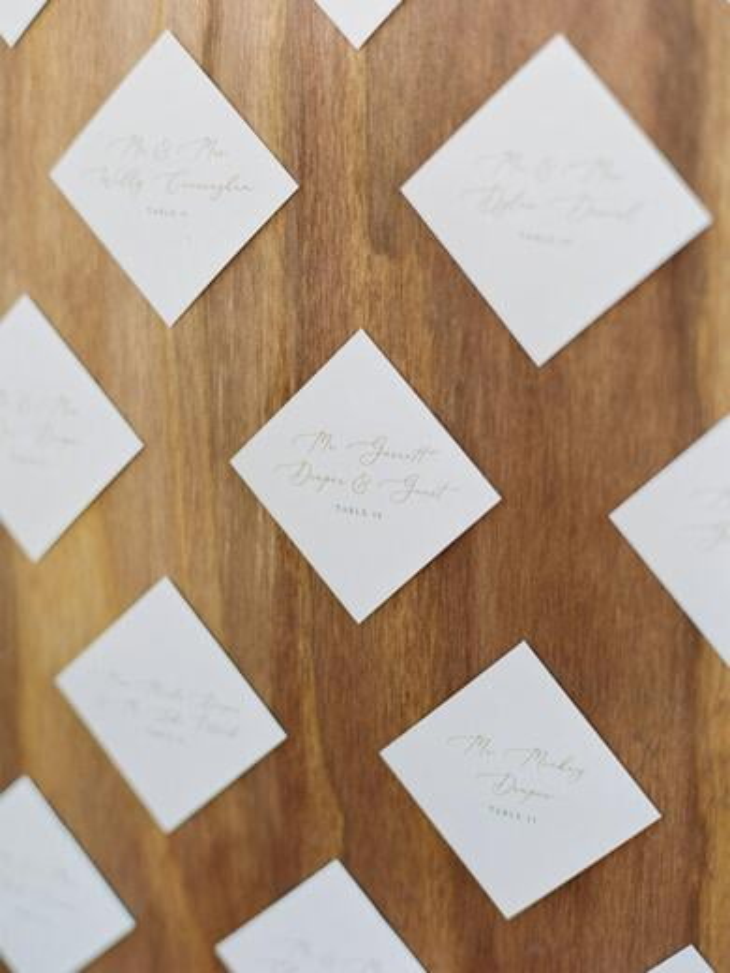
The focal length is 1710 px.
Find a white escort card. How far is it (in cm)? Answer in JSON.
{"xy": [553, 201], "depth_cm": 44.9}
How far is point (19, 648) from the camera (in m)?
0.55
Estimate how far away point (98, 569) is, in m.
0.53
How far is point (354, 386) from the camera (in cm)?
47.9
